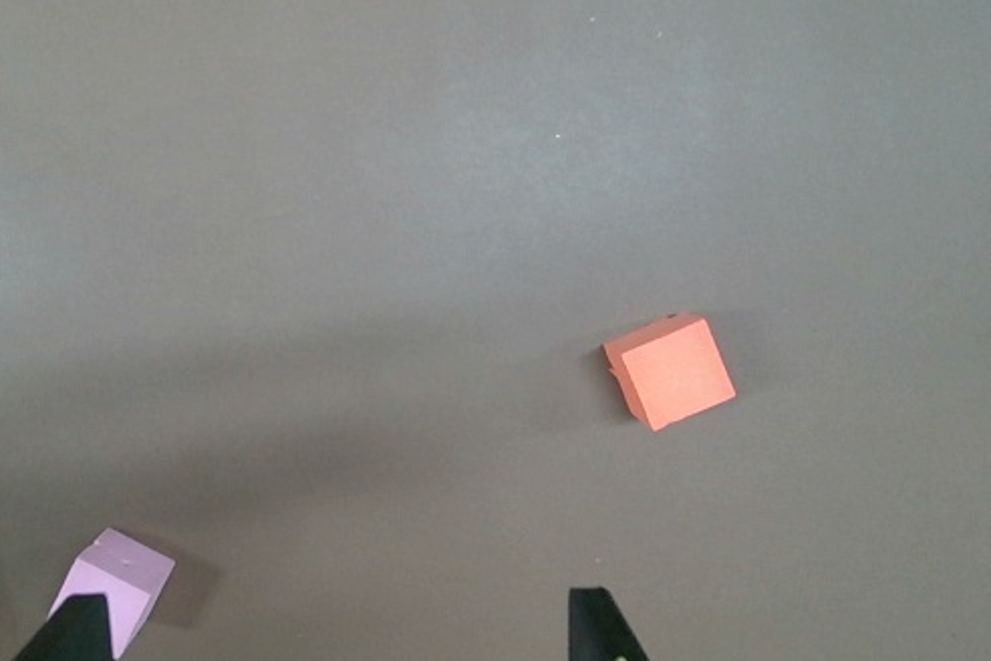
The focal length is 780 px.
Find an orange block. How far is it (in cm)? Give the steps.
Position in the image: (673, 371)
Edge pixels: (649, 322), (688, 415)
Size in the image = sqrt((688 - 649)^2 + (415 - 322)^2) = 101 px
Real size: about 7.2 cm
Distance = focal length * real size / size in the image = 780 * 7.2 / 101 = 55.6 cm
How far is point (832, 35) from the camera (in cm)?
55.5
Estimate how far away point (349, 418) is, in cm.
60.8
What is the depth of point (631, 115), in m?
0.570
